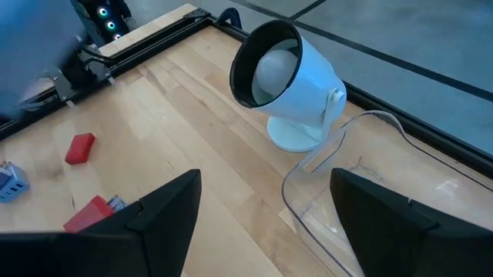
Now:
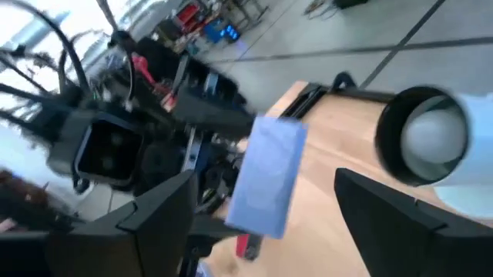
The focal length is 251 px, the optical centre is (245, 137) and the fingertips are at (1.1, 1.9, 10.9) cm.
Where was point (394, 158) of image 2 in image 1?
[243, 84]
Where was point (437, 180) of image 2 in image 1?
[264, 104]
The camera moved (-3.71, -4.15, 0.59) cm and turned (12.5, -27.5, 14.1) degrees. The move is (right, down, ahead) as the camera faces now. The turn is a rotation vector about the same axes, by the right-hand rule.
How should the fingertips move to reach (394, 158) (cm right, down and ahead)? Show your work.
Match in image 1: (243, 84)
Lens distortion: small
With the camera's turn undone = (243, 84) rotated by (-12.5, 27.5, -14.1) degrees = (363, 124)
Disparity in y = 124 - 158 = -34 px
Pixels from centre = 124 - 137 = -13 px
Depth = (focal length * move down - pixels from centre * move ahead) / disparity = (251 * (-4.15) - (-13) * 0.59) / (-34) = (-1041.65 - (-7.67)) / (-34) = -1033.98 / (-34) = 30.4 cm
Right of the camera: about 18.3 cm
Down from the camera: about 2.5 cm
From the fingertips = (right, down, depth) - fingertips = (18.3, 2.5, 30.4) - (1.1, 1.9, 10.9) = (17.2, 0.6, 19.5) cm
Is that point where the fingertips would close? no
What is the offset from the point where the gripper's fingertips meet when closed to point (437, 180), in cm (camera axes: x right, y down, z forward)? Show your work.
Match in image 1: (264, 104)
Lens distortion: small
With the camera's turn undone = (264, 104) rotated by (-12.5, 27.5, -14.1) degrees = (396, 138)
Disparity in y = 138 - 180 = -42 px
Pixels from centre = 138 - 137 = 1 px
Depth = (focal length * move down - pixels from centre * move ahead) / disparity = (251 * (-4.15) - 1 * 0.59) / (-42) = (-1041.65 - 0.59) / (-42) = -1042.24 / (-42) = 24.8 cm
Right of the camera: about 19.3 cm
Down from the camera: about 4.3 cm
From the fingertips = (right, down, depth) - fingertips = (19.3, 4.3, 24.8) - (1.1, 1.9, 10.9) = (18.2, 2.4, 13.9) cm
Is that point where the fingertips would close? no
